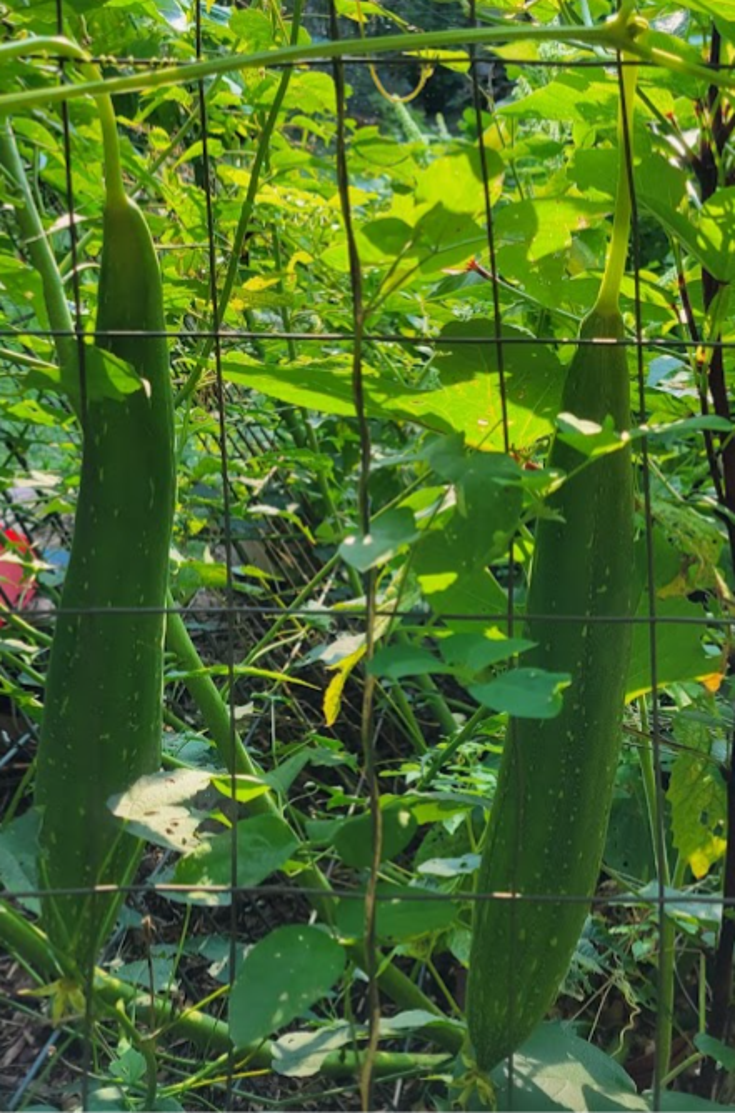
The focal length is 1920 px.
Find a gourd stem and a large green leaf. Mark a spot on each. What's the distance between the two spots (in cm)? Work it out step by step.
Gourd stem: at (622, 199), depth: about 69.4 cm
Large green leaf: at (440, 404), depth: about 75.9 cm
Offset across the image: about 9.3 cm
Depth offset = 75.9 - 69.4 = 6.5 cm
Straight-line distance = sqrt(offset across the image^2 + depth offset^2) = sqrt(9.3^2 + 6.5^2) = 11.3 cm
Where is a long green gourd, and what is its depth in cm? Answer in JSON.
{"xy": [592, 700], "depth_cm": 69.9}
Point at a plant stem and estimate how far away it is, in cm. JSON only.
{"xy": [270, 807], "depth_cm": 86.5}
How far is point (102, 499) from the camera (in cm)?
69.9
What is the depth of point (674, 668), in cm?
78.5
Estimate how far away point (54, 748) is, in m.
0.710
